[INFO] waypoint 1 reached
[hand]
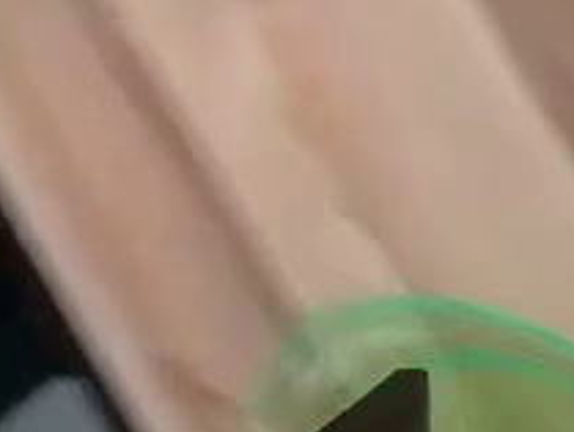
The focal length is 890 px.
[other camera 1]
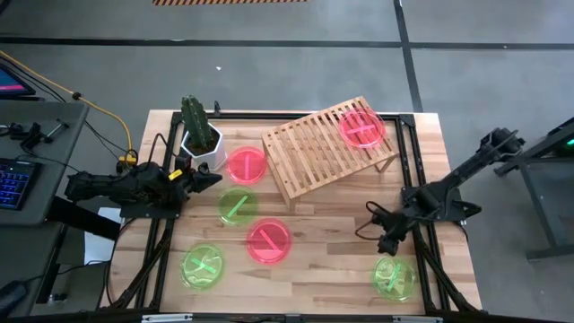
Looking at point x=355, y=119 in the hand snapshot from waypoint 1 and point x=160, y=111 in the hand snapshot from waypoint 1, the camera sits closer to point x=355, y=119 in the hand snapshot from waypoint 1.
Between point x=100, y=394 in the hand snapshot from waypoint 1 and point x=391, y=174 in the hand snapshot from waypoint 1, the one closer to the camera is point x=391, y=174 in the hand snapshot from waypoint 1.
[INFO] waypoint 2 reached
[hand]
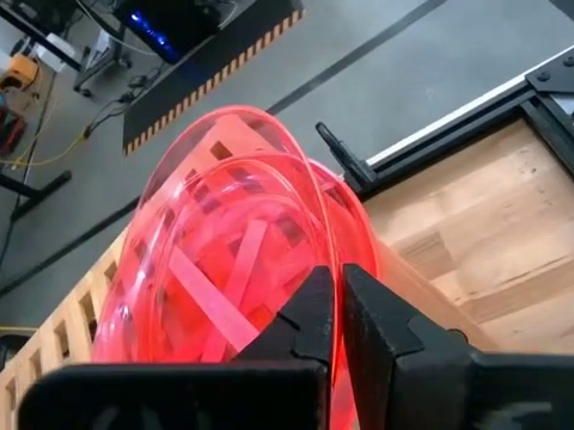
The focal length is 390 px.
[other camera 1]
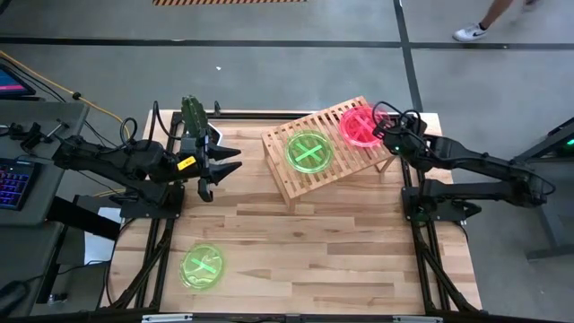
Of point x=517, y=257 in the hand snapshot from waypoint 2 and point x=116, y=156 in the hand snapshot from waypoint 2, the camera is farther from point x=116, y=156 in the hand snapshot from waypoint 2.
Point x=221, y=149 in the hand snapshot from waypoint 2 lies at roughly 242 mm from the camera.
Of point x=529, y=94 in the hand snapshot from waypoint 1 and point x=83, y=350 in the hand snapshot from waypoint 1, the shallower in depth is point x=529, y=94 in the hand snapshot from waypoint 1.
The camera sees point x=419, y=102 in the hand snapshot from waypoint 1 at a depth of 173 mm.
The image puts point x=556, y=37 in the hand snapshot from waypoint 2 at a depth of 1243 mm.
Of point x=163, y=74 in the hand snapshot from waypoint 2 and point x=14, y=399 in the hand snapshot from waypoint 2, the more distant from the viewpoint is point x=163, y=74 in the hand snapshot from waypoint 2.
